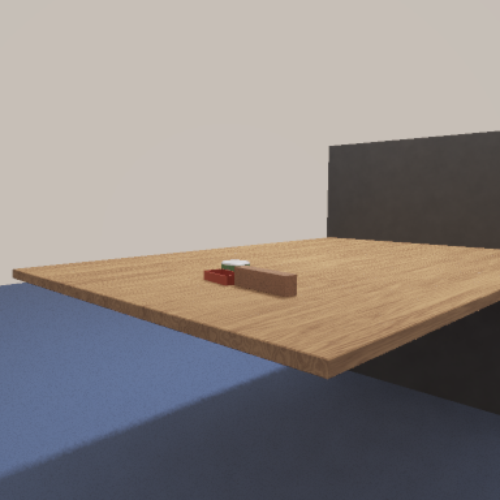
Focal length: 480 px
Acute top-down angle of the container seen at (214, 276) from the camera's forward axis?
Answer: 36 degrees
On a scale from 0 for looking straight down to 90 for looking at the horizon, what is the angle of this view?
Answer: 84 degrees
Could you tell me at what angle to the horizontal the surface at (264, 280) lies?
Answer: 89 degrees
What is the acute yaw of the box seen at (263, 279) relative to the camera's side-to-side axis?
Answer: 50 degrees
